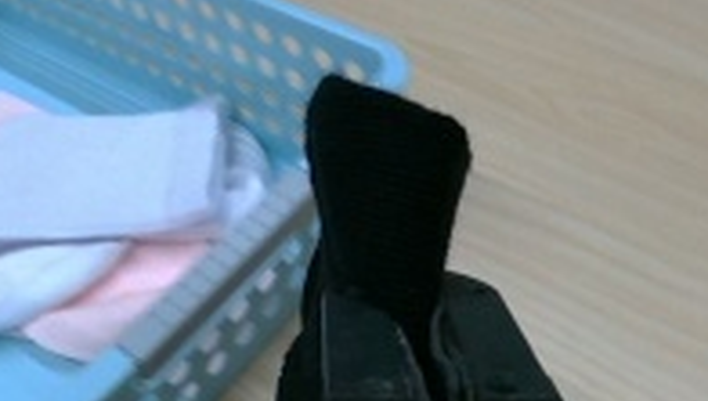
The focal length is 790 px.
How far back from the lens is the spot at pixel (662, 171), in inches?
13.9 in

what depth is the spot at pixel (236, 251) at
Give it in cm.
22.6 cm

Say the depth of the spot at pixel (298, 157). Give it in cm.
34.9 cm

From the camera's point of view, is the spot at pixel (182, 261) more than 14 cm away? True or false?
True

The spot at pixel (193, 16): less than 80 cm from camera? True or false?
True

